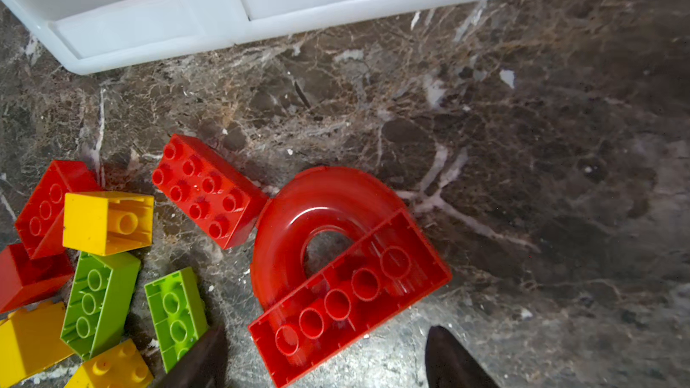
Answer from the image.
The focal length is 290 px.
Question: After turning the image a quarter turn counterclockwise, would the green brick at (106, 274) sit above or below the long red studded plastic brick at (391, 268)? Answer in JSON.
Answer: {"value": "below"}

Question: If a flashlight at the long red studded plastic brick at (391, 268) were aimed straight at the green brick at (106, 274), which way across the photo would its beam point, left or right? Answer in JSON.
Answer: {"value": "left"}

